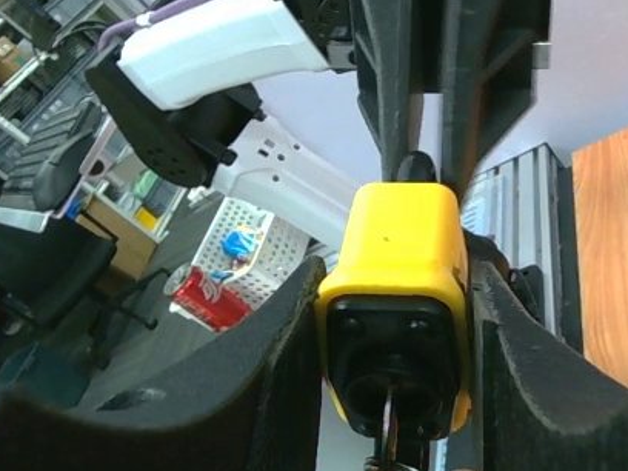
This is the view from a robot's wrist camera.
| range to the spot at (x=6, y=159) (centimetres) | 444.8 |
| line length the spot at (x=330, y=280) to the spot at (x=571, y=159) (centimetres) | 71.8 |
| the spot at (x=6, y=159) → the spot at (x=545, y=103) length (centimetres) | 426.9 |
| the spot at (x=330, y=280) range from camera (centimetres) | 12.3 |
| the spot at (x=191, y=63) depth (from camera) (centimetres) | 44.6 |
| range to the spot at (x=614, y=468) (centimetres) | 4.4 |
